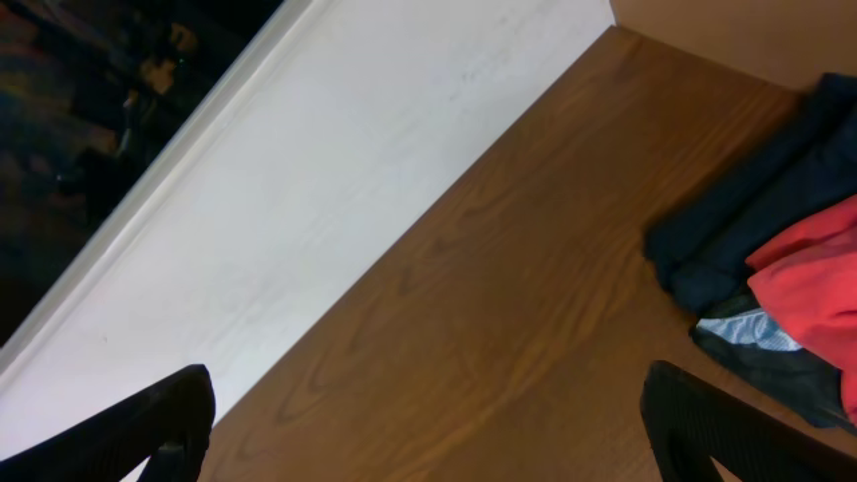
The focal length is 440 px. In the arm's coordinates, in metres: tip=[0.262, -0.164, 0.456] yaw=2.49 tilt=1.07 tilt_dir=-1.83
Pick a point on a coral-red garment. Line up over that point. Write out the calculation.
Coral-red garment: pixel (805, 281)
Where the gripper would land: (698, 466)
Offset right in the image ≈ 0.122 m
Offset up in the image ≈ 0.124 m
Image right, in the arm's axes = (cos(yaw), sin(yaw)) = (cos(2.49), sin(2.49)) = (-0.795, 0.606)
Image up, in the arm's axes = (-sin(yaw), cos(yaw)) = (-0.606, -0.795)
Move = offset right × image right + offset up × image up = 0.122 × (-0.795, 0.606) + 0.124 × (-0.606, -0.795) = (-0.172, -0.025) m
Goal = tip + move = (0.262, -0.164) + (-0.172, -0.025) = (0.090, -0.189) m
Length of the move = √((-0.172)² + (-0.025)²) = 0.174 m
Already lined up (within 0.02 m)? 0.174 ≥ 0.02, so no
